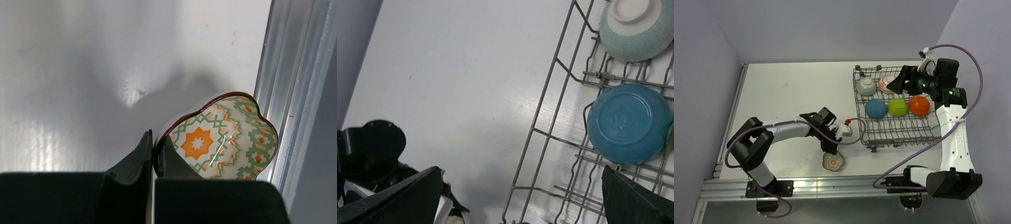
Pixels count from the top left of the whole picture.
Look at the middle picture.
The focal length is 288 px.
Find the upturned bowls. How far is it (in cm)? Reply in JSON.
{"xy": [629, 124], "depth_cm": 36.6}
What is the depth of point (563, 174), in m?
0.458
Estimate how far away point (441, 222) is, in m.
0.361
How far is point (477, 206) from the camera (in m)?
0.531
